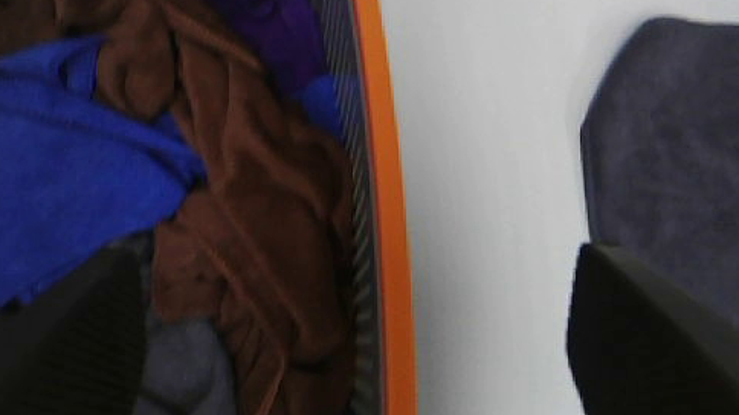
- fingertips to the basket near (374, 151): 15.5 cm
